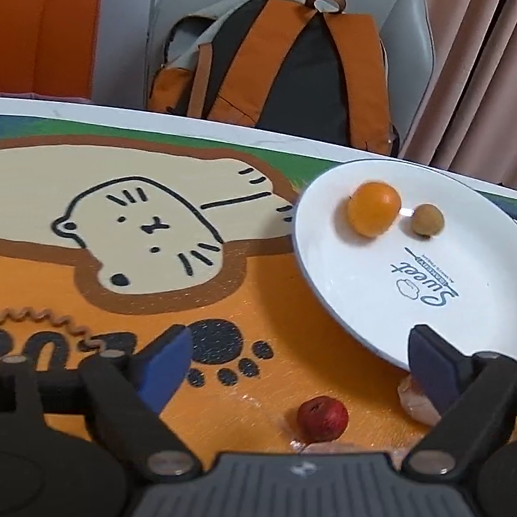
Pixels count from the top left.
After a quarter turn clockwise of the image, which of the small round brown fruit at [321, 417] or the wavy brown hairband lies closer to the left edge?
the small round brown fruit
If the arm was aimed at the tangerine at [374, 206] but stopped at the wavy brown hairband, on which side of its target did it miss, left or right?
left
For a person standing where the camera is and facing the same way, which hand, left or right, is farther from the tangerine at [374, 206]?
left
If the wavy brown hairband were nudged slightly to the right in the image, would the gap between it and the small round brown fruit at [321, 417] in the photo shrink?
yes
